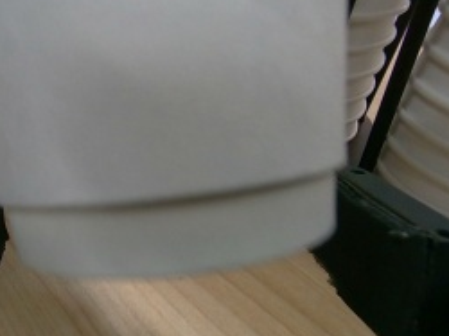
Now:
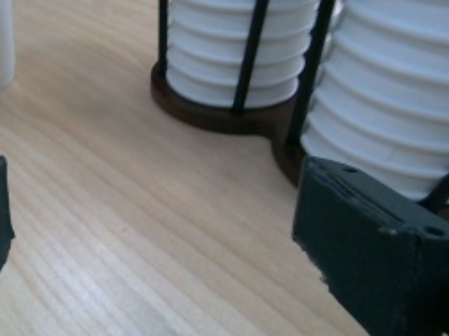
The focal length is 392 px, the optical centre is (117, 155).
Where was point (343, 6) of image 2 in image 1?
[427, 52]
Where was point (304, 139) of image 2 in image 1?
hidden
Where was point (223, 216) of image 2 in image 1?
[285, 268]
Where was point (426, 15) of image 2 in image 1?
out of view
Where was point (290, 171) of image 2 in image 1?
hidden
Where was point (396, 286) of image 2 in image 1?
on the gripper
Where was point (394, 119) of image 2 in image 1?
out of view
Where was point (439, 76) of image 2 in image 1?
out of view
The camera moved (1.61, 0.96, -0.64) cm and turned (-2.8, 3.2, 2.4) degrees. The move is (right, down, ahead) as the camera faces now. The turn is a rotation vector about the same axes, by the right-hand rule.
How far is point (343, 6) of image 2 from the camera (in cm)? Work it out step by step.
Match in image 1: (427, 52)
Lens distortion: small
Without the rotation = (427, 52) rotated by (2.8, -3.2, -2.4) degrees = (392, 24)
Shift in x = 392 − 343 = 49 px
Pixels from centre = 392 − 117 = 275 px
Depth = (focal length × move right − pixels from centre × move ahead) / shift = (392 × 1.61 − 275 × (-0.64)) / 49 = (631.12 − (-176)) / 49 = 807.12 / 49 = 16.5 cm
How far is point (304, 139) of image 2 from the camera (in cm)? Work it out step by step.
Match in image 1: hidden, so can't triangulate
Estimated depth ≈ 20.0 cm
